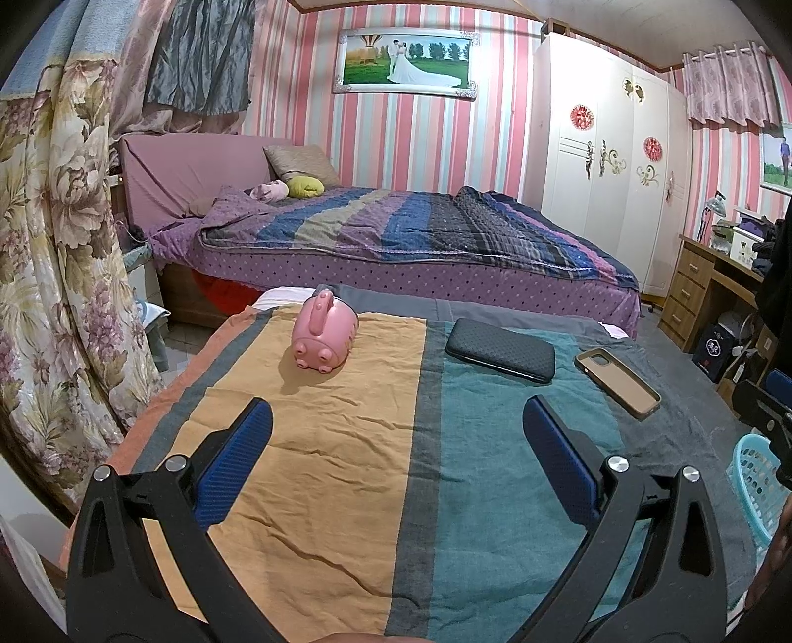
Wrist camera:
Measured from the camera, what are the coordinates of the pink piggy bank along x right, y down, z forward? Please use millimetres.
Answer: [-78, 14, 336]
